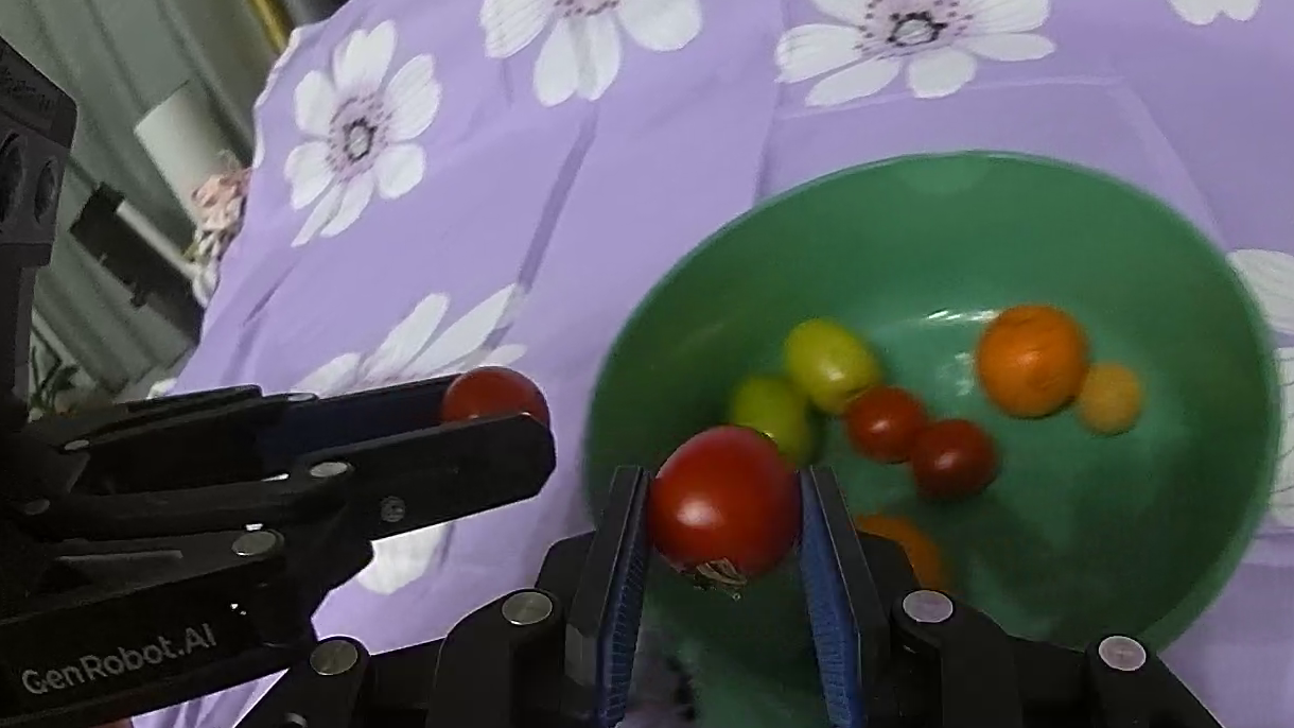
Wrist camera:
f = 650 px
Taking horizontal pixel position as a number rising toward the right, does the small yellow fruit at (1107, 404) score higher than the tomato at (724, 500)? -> yes
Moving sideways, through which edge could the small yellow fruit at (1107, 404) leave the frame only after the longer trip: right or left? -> left
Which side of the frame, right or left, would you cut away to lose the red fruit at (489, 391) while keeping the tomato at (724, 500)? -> left
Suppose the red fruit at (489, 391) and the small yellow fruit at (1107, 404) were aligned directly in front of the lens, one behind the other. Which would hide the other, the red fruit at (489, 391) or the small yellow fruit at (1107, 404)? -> the red fruit
